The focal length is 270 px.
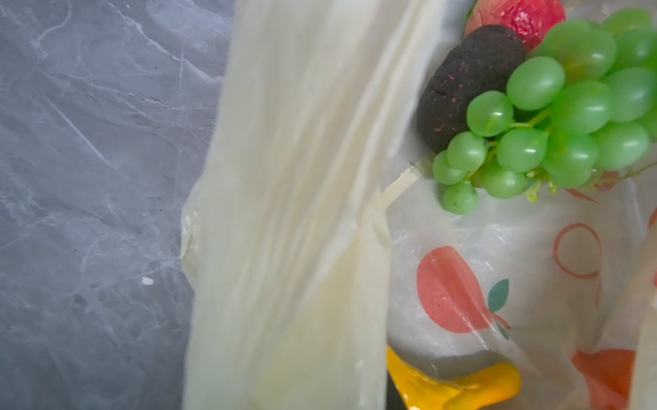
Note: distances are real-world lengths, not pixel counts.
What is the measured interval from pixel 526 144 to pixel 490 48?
0.061m

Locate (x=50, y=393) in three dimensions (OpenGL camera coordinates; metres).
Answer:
(-0.122, -0.078, -0.122)

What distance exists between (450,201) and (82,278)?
0.652 ft

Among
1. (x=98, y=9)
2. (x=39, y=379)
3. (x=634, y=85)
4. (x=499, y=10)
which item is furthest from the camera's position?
(x=98, y=9)

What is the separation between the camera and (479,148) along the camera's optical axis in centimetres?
13.2

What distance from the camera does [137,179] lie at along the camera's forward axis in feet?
0.516

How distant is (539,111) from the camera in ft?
0.395

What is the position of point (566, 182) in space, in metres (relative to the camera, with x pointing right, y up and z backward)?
(0.115, 0.010, -0.123)

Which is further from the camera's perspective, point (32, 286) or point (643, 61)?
point (32, 286)

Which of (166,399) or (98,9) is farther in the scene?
(98,9)

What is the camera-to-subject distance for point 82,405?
122 mm

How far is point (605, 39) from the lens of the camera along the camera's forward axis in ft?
0.351

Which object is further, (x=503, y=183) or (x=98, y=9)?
(x=98, y=9)

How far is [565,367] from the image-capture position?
135mm

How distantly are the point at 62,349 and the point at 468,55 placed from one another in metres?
0.248

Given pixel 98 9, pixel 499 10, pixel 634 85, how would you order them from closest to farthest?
pixel 634 85 → pixel 499 10 → pixel 98 9

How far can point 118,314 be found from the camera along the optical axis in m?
0.134

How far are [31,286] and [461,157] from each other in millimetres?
223

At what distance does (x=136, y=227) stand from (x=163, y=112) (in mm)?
71

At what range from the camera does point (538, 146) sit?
119mm

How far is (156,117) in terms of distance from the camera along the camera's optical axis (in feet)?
0.562

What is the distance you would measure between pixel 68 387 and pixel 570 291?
257 mm

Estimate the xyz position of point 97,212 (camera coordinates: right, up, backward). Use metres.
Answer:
(-0.125, -0.004, -0.150)
